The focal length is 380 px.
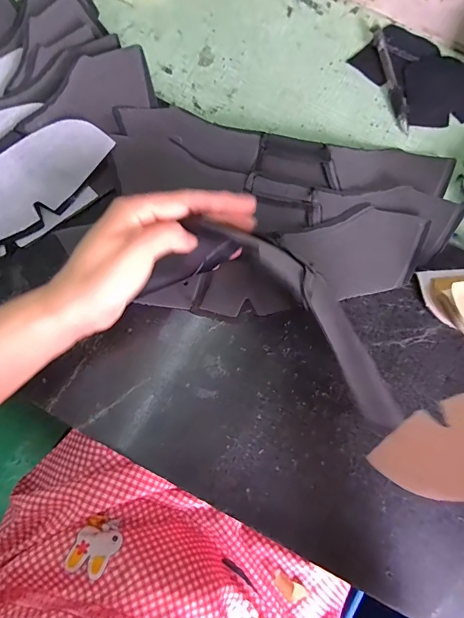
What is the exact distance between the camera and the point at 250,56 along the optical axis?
0.420 meters

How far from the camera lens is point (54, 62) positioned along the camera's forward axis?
0.366 m

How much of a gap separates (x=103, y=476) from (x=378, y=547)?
0.255 metres

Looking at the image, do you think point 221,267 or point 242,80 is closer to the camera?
point 221,267

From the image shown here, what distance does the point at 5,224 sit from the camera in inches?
13.02

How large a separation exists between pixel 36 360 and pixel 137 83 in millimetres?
269

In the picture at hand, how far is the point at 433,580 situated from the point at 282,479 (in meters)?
0.138

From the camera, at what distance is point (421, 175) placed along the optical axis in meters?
0.377

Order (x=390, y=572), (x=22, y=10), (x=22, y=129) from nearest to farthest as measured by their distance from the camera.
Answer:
(x=390, y=572) → (x=22, y=129) → (x=22, y=10)

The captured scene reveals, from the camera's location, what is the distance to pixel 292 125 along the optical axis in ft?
1.314

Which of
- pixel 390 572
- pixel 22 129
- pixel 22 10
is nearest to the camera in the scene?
pixel 390 572

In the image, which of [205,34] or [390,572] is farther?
[205,34]

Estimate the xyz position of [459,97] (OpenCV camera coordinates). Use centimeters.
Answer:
(24.5, -22.8, 41.3)

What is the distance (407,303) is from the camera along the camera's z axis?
34.0 centimetres

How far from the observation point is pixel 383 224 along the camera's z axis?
1.128 ft

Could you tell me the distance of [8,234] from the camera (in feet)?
1.092

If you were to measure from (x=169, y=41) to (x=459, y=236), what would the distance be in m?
0.370

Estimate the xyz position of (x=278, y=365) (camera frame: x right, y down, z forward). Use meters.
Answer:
(0.040, 0.048, 0.326)

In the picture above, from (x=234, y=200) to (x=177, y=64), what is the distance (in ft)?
0.792

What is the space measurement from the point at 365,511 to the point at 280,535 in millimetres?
71

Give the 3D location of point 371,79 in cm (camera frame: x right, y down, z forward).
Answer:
(15.2, -25.0, 41.8)

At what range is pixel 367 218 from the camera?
1.133ft

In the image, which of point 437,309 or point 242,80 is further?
point 242,80
